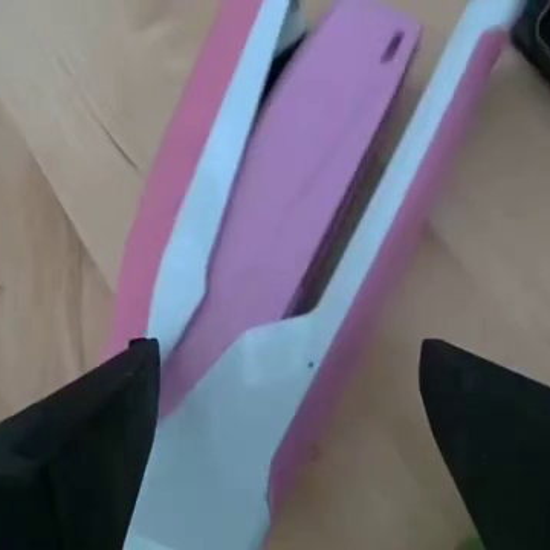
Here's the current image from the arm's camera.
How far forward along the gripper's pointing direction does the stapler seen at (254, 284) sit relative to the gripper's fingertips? 12mm
